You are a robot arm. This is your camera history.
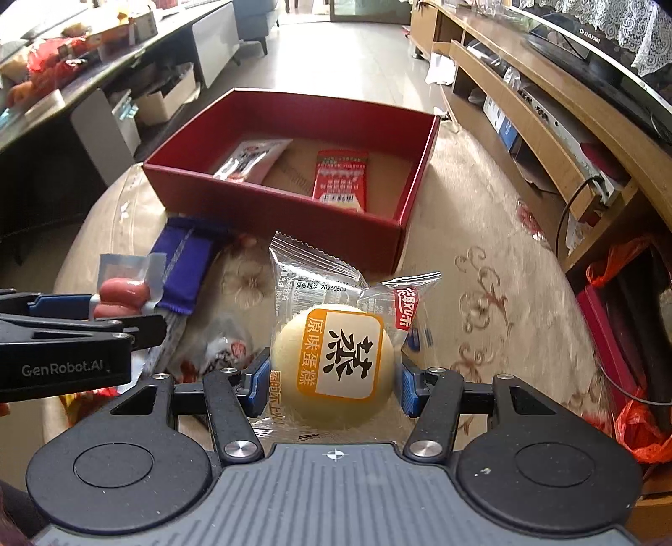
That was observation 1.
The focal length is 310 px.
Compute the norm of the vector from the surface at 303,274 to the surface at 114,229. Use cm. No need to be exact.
33 cm
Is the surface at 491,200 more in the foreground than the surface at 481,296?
no
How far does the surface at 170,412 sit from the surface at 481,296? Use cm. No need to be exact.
26 cm
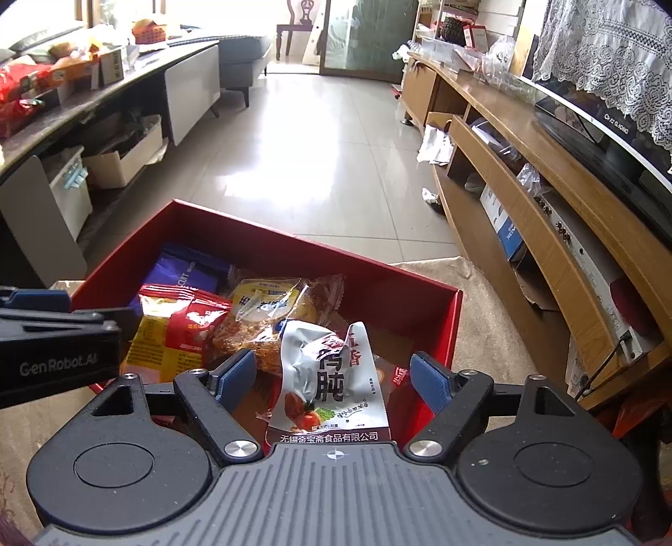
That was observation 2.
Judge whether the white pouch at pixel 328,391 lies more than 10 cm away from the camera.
yes
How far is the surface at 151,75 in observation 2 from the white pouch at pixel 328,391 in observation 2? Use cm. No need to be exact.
89 cm
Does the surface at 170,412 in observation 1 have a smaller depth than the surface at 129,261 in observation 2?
yes
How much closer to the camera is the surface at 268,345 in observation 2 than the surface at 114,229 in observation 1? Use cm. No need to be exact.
12 cm
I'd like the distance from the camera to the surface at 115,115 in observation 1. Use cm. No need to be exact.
49 cm
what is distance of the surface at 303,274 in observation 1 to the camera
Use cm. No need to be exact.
13 cm
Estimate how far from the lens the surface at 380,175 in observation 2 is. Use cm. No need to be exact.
100 cm
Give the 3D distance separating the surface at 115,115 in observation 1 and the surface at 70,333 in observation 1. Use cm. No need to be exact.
68 cm
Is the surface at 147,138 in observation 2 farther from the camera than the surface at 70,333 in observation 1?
yes
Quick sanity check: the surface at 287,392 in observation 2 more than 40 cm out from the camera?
no
